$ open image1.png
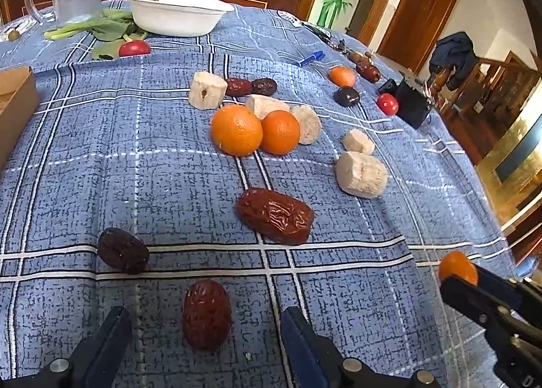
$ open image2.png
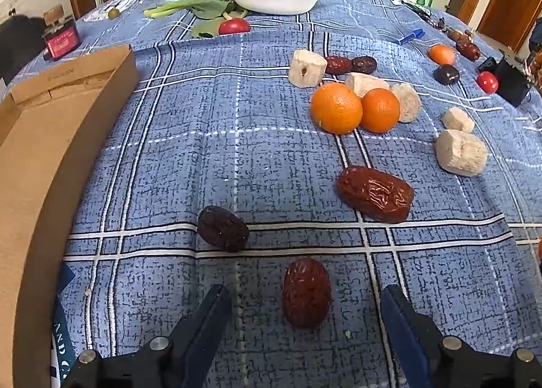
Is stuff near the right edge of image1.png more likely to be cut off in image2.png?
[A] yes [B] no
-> [A]
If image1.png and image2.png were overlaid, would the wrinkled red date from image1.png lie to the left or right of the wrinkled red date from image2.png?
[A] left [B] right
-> [A]
